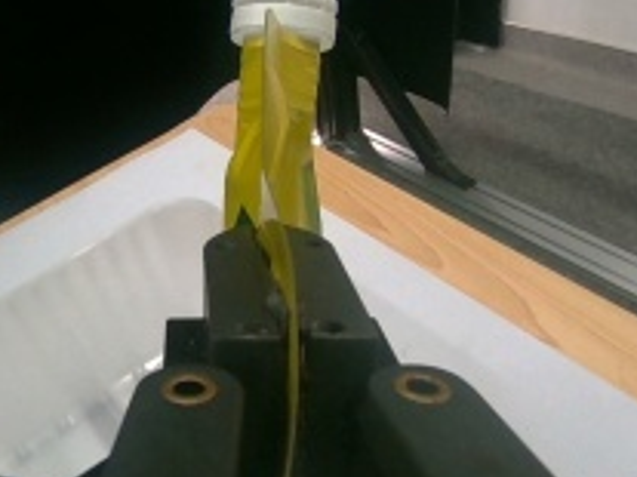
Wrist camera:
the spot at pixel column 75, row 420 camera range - 35.2 cm.
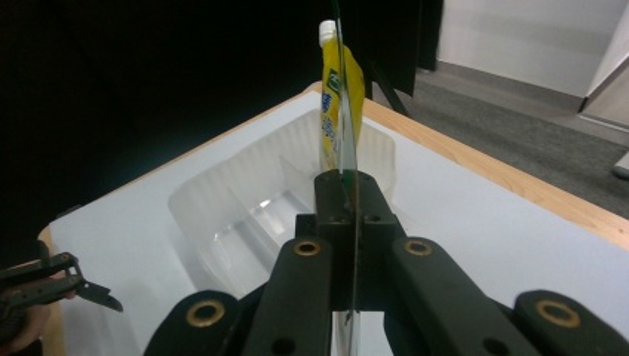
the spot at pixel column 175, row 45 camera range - 116.7 cm.
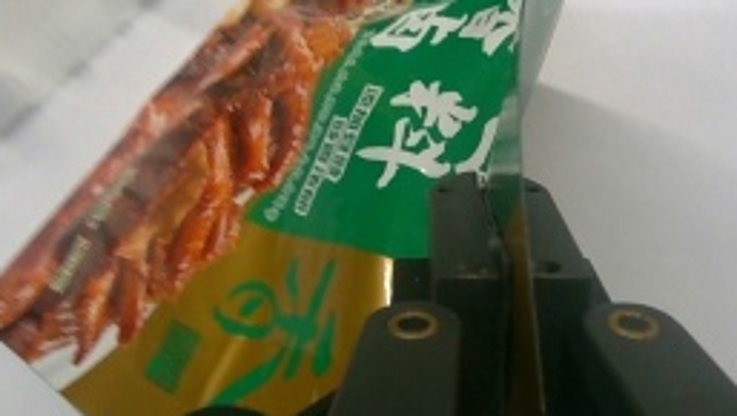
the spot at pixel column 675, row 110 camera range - 18.5 cm.
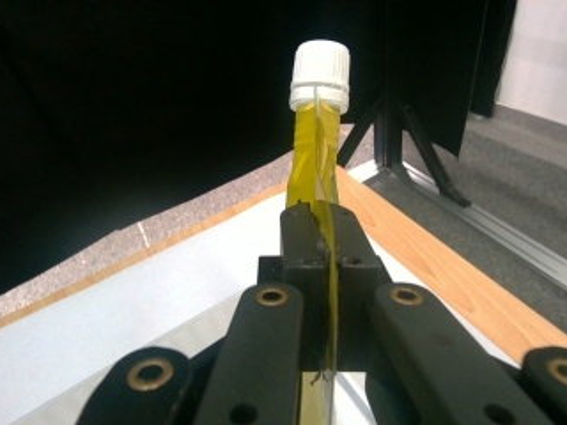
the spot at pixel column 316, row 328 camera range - 8.1 cm.
